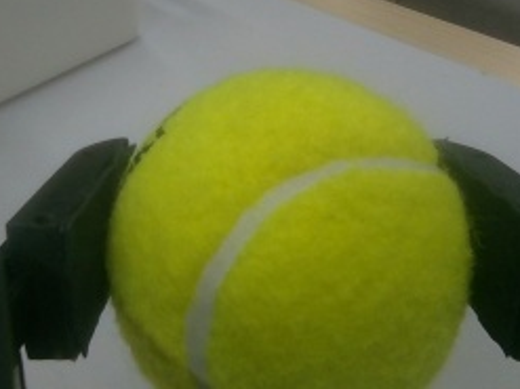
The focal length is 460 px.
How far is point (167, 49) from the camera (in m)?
0.348
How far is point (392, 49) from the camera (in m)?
0.350
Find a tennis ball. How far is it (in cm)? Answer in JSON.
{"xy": [289, 247], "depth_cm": 6.0}
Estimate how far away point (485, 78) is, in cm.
32.3
